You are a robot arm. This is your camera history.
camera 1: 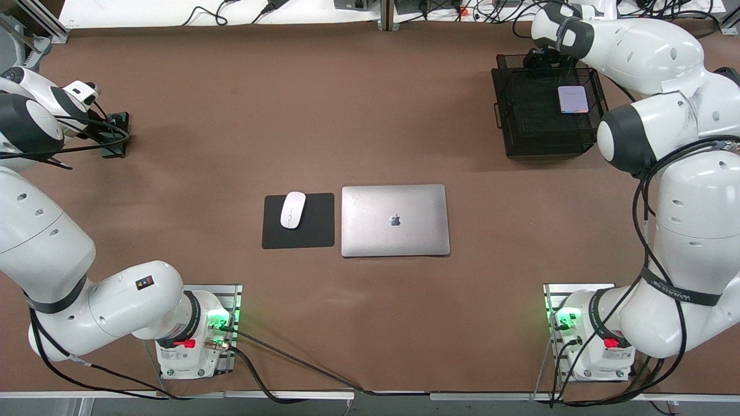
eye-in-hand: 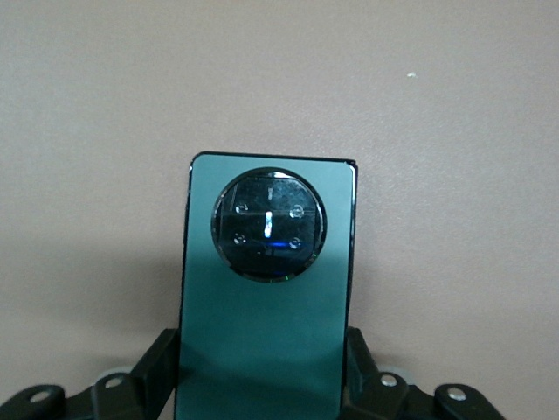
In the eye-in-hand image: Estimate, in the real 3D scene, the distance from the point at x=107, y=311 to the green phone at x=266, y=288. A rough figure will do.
That's roughly 7 cm.
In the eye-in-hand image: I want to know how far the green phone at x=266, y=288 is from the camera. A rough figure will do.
Looks like 14 cm.
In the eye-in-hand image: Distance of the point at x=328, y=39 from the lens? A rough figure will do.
16 cm.
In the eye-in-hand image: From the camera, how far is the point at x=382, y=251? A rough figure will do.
15 cm.
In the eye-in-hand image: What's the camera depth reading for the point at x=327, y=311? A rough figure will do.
The depth is 14 cm.
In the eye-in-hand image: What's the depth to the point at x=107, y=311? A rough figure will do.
15 cm from the camera.
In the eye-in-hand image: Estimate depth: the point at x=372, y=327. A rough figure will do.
Maybe 15 cm.
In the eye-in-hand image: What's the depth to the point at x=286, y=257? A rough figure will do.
The depth is 14 cm.
